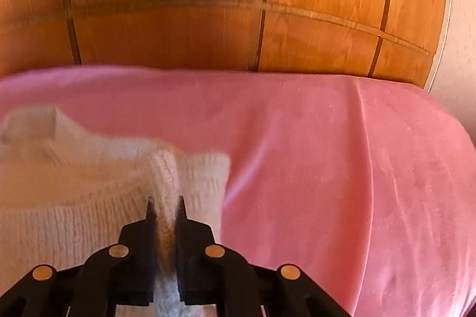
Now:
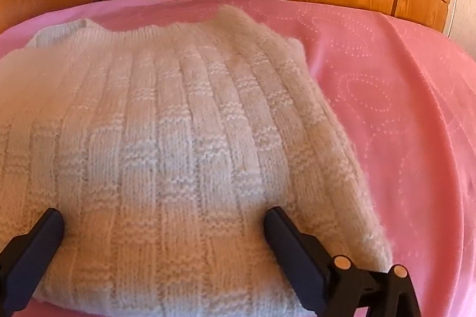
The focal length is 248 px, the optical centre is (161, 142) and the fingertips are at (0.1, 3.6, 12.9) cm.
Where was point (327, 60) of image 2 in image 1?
[265, 161]
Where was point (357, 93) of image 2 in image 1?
[282, 199]
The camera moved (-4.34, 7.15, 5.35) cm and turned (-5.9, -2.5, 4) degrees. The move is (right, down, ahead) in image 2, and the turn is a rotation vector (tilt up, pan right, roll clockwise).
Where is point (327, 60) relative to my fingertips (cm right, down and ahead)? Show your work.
In image 1: (265, 161)
Lens distortion: too large to triangulate
Depth ≈ 21.3 cm
Right of the camera ≈ 18.0 cm
Down from the camera ≈ -8.9 cm
Offset = (right, down, depth) - fingertips = (18.0, -8.9, 21.3) - (0.1, 3.6, 12.9) = (17.9, -12.5, 8.4) cm
Is that point where the fingertips would close? no
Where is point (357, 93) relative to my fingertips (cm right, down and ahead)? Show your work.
In image 1: (282, 199)
Lens distortion: too large to triangulate
Depth ≈ 18.0 cm
Right of the camera ≈ 18.8 cm
Down from the camera ≈ -4.7 cm
Offset = (right, down, depth) - fingertips = (18.8, -4.7, 18.0) - (0.1, 3.6, 12.9) = (18.7, -8.3, 5.1) cm
Is that point where the fingertips would close? no
